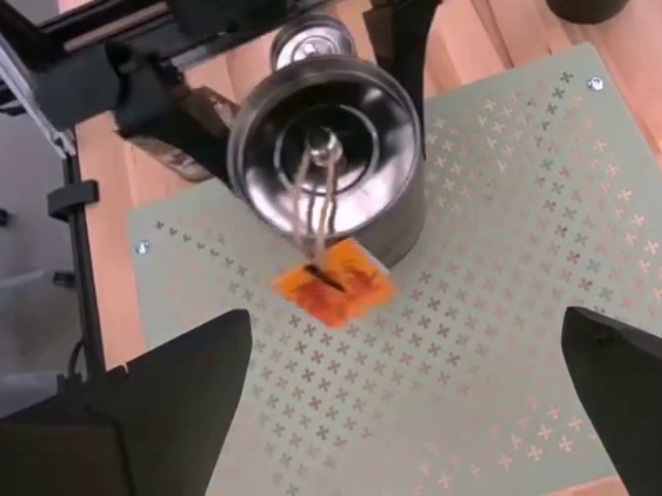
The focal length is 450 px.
[INFO] depth difference (the silver lidded tin at (x=330, y=145) farther than the spot at (x=614, y=378)): 85 millimetres
[INFO] the silver lidded tin at (x=330, y=145)–the spot at (x=206, y=255) distance: 137 millimetres
[INFO] measured depth of the spot at (x=553, y=207): 239 millimetres
[INFO] the spot at (x=94, y=281) distance to camera: 487 millimetres
[INFO] d_depth(the spot at (x=54, y=331), the spot at (x=411, y=131)): 1259 millimetres
[INFO] estimated depth of the spot at (x=206, y=255): 275 millimetres
[INFO] viewer distance to the spot at (x=250, y=404): 258 millimetres
